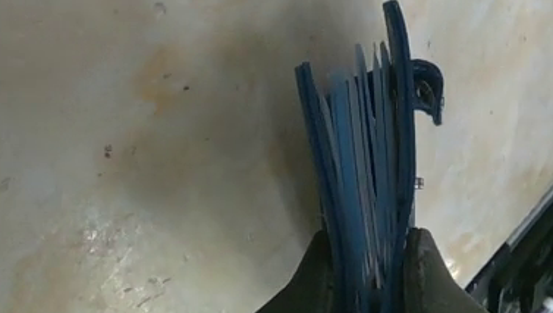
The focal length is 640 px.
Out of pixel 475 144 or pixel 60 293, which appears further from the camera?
pixel 475 144

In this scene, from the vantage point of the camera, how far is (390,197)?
134 millimetres

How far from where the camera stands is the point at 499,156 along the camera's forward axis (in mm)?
306

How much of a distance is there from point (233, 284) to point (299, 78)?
71mm

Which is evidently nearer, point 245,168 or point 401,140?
point 401,140

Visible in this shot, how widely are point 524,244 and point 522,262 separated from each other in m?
0.011

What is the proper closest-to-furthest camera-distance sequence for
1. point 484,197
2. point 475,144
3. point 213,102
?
1. point 213,102
2. point 475,144
3. point 484,197

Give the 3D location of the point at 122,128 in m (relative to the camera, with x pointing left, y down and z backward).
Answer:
(0.031, -0.006, -0.139)

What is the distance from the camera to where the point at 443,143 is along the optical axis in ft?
0.829

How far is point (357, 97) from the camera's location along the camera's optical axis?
140 millimetres

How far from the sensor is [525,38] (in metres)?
0.274

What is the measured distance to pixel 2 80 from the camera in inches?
4.63

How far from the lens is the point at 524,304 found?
39.2cm

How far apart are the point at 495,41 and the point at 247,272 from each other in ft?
0.468

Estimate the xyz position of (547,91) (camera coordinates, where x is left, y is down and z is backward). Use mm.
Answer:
(-145, -35, -322)

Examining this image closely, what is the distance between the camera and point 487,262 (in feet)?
1.171

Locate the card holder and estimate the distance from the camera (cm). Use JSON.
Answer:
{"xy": [367, 147], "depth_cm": 13.6}

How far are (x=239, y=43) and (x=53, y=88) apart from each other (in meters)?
0.046
